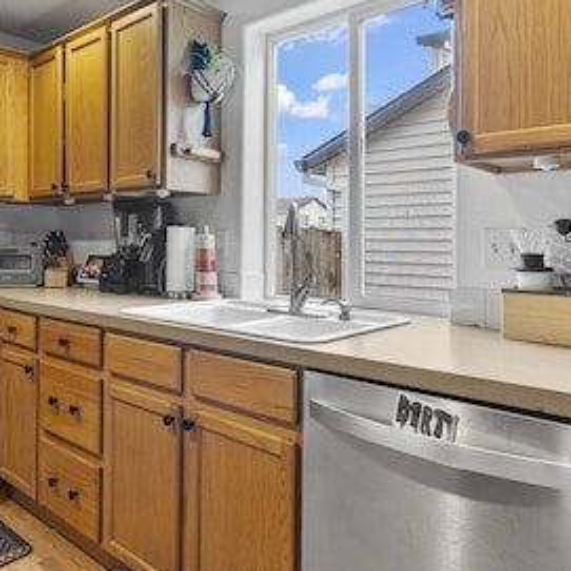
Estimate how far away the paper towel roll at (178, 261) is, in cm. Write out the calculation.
Edge pixels: (180, 224), (180, 297)
Actual span: about 31.8 cm
Apparent span = 297 - 224 = 73 px
Focal length: about 590 px
Depth = focal length * actual span / apparent span = 590 * 31.8 / 73 = 257.0 cm
